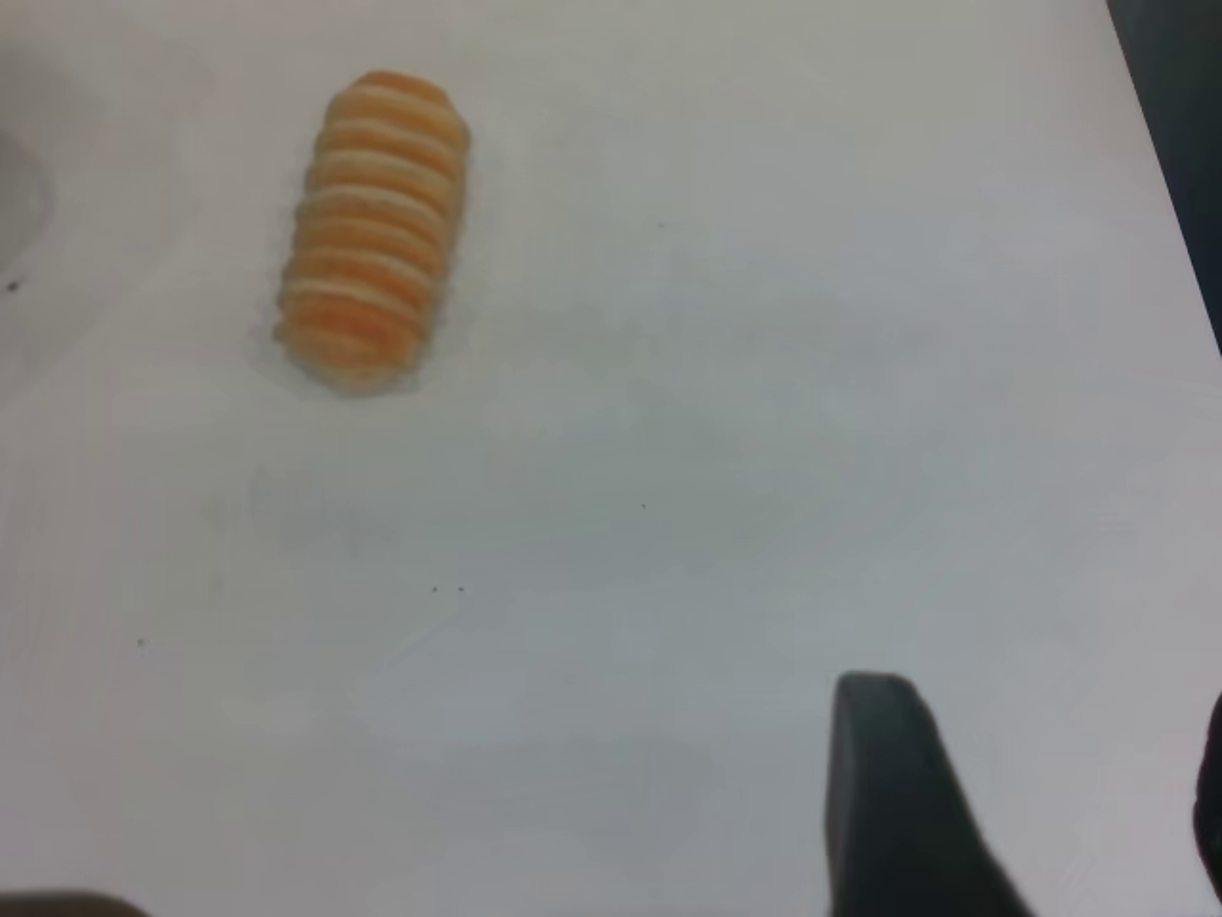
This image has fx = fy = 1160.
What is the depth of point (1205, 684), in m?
0.434
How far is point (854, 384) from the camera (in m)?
0.483
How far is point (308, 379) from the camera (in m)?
0.473
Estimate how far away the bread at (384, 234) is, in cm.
45.8
